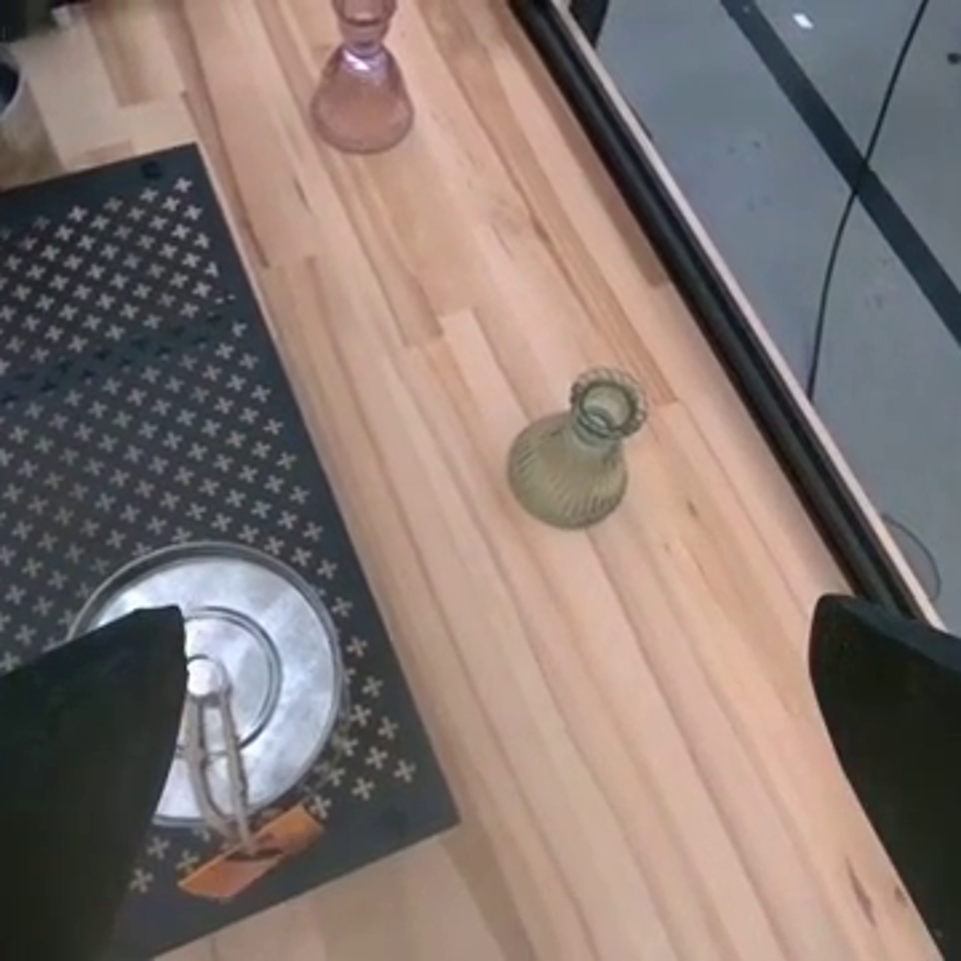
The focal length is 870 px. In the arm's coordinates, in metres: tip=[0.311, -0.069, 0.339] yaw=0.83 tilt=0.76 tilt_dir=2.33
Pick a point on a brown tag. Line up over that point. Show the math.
Brown tag: pixel (233, 876)
Going straight down, the gripper lands at: (416, 771)
Error right in the image ≈ -0.052 m
Error up in the image ≈ -0.033 m
Image right, in the arm's axes = (cos(yaw), sin(yaw)) = (cos(0.83), sin(0.83)) = (0.675, 0.738)
Image up, in the arm's axes = (-sin(yaw), cos(yaw)) = (-0.738, 0.675)
Move = error right · image right + error up · image up = -0.052 · (0.675, 0.738) + (-0.033) · (-0.738, 0.675) = (-0.011, -0.061) m
New position = tip + move = (0.311, -0.069) + (-0.011, -0.061) = (0.300, -0.130) m
Length of the move = √((-0.011)² + (-0.061)²) = 0.062 m
Already lined up (within 0.02 m)? 0.062 ≥ 0.02, so no
